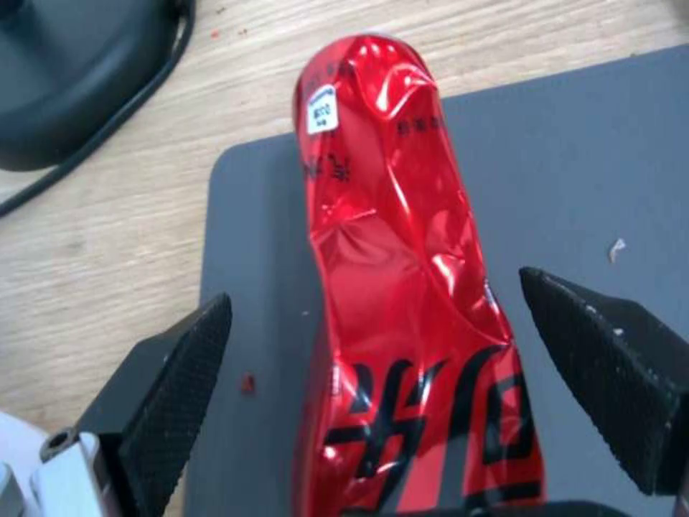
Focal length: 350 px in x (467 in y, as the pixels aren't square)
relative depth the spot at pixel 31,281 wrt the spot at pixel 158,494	14 cm
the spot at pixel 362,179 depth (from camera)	14 cm
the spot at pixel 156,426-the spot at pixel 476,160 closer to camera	the spot at pixel 156,426
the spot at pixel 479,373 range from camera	11 cm
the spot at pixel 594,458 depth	14 cm
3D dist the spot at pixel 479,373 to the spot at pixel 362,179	7 cm
